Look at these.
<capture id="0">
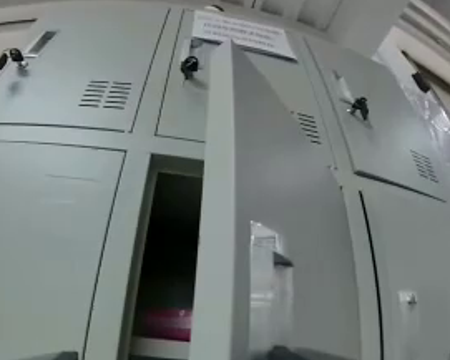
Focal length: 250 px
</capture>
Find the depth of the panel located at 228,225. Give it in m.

0.095 meters

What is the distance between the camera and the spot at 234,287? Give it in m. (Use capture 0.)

0.082 meters

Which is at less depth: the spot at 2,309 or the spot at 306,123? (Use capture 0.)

The spot at 2,309

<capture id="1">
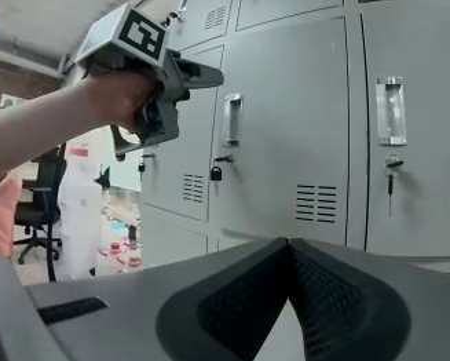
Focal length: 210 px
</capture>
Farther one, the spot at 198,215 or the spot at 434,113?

The spot at 198,215

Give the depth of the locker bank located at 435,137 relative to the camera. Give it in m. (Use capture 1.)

0.189 meters

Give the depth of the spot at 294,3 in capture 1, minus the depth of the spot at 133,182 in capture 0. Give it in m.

0.051 meters

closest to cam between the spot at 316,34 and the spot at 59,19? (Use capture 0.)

The spot at 59,19

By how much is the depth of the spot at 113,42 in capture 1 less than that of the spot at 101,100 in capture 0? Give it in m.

0.145 meters

